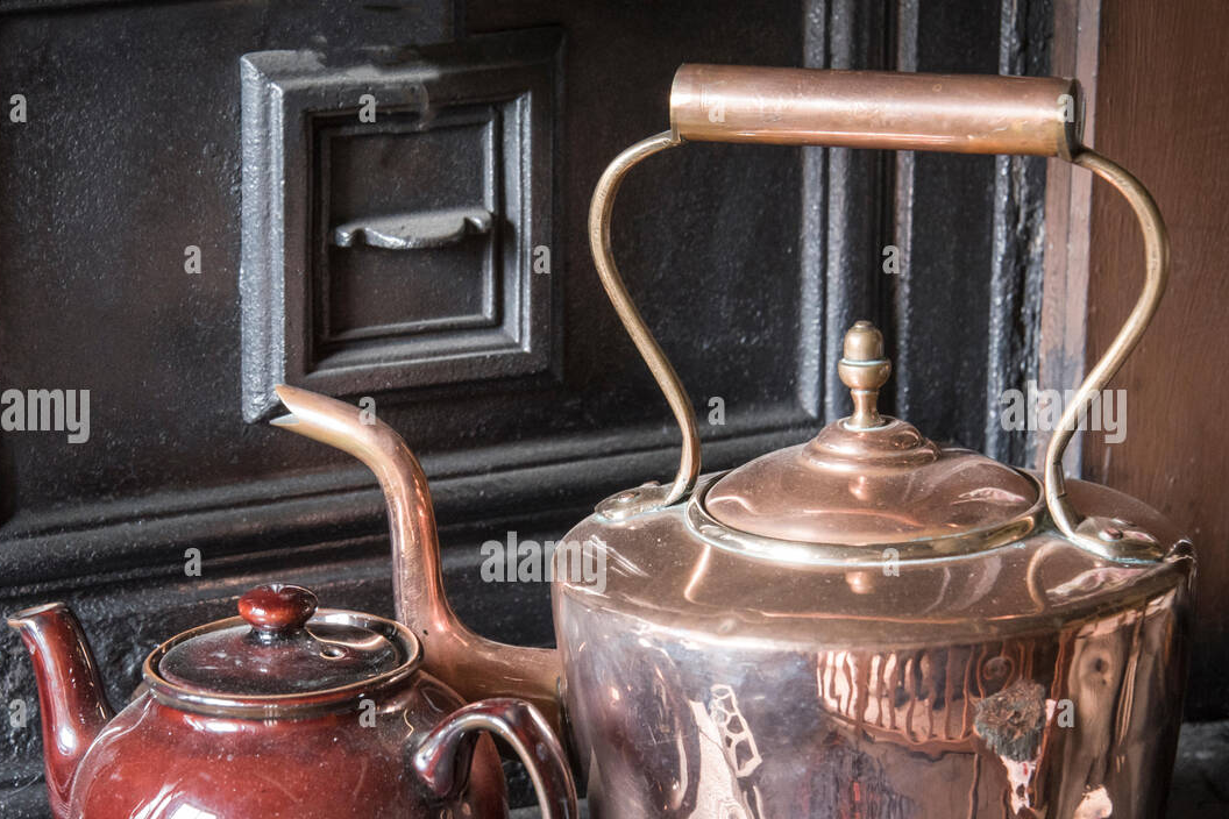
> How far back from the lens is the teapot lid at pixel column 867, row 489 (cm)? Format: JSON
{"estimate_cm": 92.4}
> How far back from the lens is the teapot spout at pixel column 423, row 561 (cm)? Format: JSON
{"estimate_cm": 100.2}
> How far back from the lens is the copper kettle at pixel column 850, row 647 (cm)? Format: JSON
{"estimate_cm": 87.5}
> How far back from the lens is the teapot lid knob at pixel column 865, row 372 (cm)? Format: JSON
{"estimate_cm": 93.5}
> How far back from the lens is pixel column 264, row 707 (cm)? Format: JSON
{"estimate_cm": 90.8}
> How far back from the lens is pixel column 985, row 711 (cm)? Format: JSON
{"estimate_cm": 88.5}
